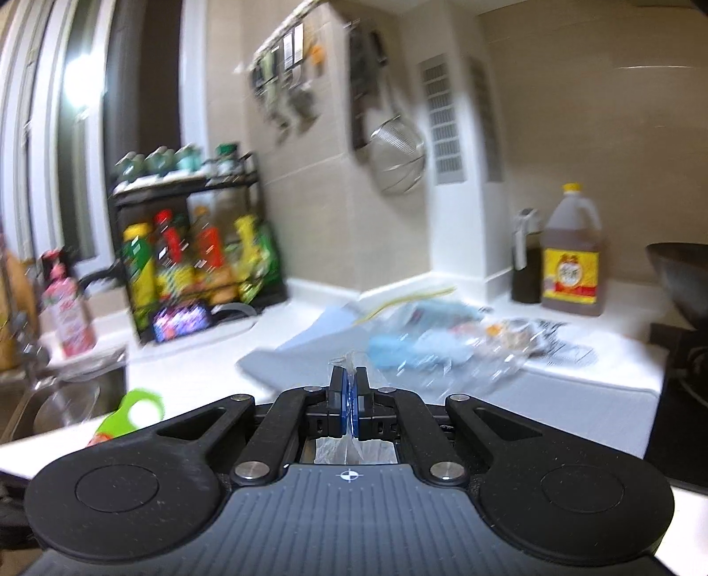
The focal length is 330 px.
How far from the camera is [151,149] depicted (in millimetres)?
824

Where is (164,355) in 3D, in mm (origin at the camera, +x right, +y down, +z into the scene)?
(-396, 122, 608)

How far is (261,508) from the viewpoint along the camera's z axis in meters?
0.045

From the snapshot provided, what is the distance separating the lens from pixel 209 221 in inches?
30.25

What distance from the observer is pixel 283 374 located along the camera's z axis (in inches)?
16.84

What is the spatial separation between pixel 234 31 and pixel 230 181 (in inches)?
23.95

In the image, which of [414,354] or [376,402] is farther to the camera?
[414,354]

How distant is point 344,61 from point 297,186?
1.032 feet

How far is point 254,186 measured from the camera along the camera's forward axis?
917 millimetres

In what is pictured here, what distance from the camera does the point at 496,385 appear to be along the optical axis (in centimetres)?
36.4

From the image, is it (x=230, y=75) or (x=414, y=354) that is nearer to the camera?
(x=414, y=354)

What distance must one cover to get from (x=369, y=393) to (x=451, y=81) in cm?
72.9

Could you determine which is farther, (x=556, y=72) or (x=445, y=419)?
(x=556, y=72)

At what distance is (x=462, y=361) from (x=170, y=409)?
41.1 centimetres

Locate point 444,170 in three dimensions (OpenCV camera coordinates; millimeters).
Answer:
(201, -280, 682)

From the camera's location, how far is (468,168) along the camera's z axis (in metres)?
0.636

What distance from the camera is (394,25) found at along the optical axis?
0.604m
